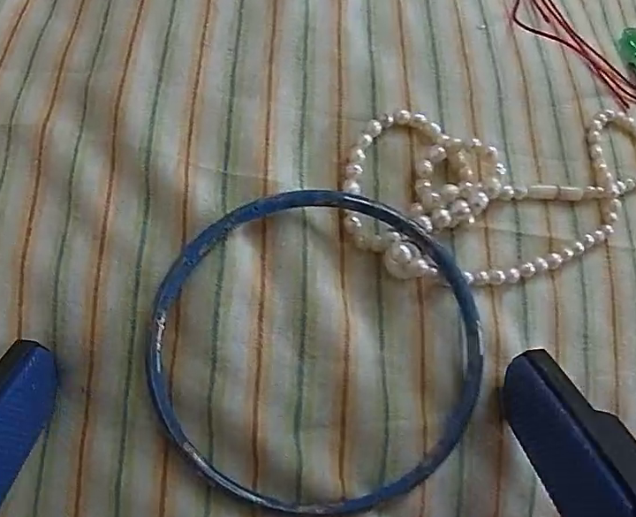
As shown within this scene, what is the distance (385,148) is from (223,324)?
0.057 metres

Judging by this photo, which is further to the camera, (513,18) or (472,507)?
(513,18)

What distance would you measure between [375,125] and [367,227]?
0.026 m

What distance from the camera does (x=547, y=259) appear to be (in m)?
0.129

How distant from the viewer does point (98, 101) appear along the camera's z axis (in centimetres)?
12.0

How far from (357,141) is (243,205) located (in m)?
0.032

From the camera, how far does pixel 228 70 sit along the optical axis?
0.129 meters

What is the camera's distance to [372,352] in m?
0.116

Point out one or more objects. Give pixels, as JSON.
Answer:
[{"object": "blue bangle", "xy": [316, 354]}, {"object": "thin pearl strand", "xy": [493, 204]}]

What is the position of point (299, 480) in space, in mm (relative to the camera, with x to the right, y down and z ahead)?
(-3, 46, 106)

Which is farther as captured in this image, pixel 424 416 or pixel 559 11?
pixel 559 11

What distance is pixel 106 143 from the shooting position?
0.118m

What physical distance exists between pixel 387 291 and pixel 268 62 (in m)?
0.064

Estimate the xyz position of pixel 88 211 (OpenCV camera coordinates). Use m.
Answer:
(-0.051, -0.010, 0.113)

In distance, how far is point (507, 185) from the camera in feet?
0.433

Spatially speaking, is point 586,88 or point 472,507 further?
point 586,88

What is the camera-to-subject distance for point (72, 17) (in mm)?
125

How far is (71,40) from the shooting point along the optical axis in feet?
0.405
